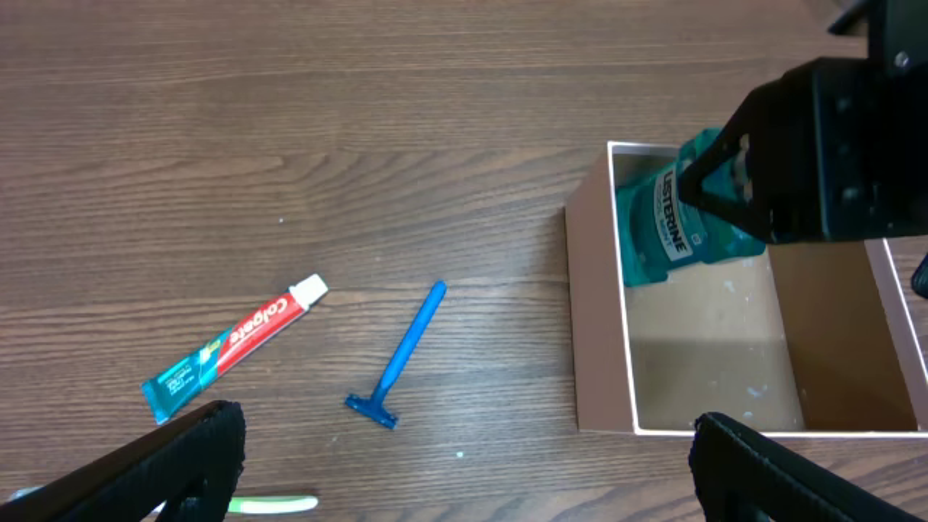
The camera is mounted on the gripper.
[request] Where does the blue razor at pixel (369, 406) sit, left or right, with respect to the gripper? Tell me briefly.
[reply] Hmm, left.
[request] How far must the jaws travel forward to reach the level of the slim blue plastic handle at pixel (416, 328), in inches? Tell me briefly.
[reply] 8.9 in along the approach axis.
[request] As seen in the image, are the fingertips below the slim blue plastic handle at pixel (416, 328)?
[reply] Yes.
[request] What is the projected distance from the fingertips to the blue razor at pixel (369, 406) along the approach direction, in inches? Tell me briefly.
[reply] About 7.4 in, forward only.
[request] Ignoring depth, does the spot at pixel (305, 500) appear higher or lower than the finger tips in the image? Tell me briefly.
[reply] The spot at pixel (305, 500) is lower in the image.
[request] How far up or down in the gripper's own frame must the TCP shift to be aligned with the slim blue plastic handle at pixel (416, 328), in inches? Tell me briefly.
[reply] Move 5.1 in down.
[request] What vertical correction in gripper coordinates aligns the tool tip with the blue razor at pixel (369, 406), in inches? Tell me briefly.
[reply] Go 6.7 in down.
